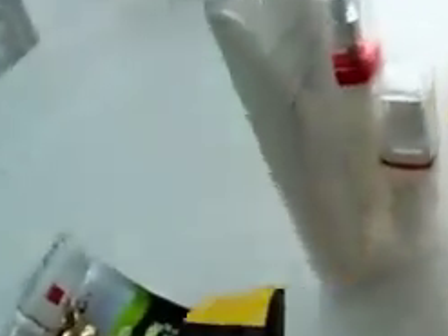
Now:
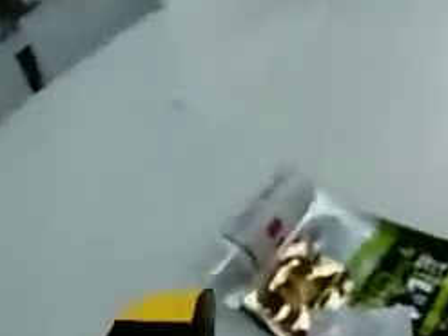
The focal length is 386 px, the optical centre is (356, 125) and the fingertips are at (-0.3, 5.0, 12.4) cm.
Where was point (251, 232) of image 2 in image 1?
[33, 300]
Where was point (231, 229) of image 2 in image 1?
[19, 298]
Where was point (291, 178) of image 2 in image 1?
[67, 243]
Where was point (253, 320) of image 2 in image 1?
out of view
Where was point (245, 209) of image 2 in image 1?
[31, 277]
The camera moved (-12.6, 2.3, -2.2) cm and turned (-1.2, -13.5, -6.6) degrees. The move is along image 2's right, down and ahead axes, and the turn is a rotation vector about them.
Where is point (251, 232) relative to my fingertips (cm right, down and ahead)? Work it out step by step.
Match in image 1: (33, 300)
Lens distortion: too large to triangulate
Depth by eye ≈ 26.1 cm
Right of the camera ≈ -7.5 cm
Down from the camera ≈ 7.6 cm
Offset = (right, down, depth) - fingertips = (-7.5, 7.6, 26.1) - (-0.3, 5.0, 12.4) = (-7.2, 2.6, 13.7) cm
Between the fingers? no
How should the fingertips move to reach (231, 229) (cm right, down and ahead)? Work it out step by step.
Match in image 1: (19, 298)
Lens distortion: too large to triangulate
Depth by eye ≈ 26.7 cm
Right of the camera ≈ -9.2 cm
Down from the camera ≈ 7.6 cm
Offset = (right, down, depth) - fingertips = (-9.2, 7.6, 26.7) - (-0.3, 5.0, 12.4) = (-8.9, 2.6, 14.3) cm
Between the fingers? no
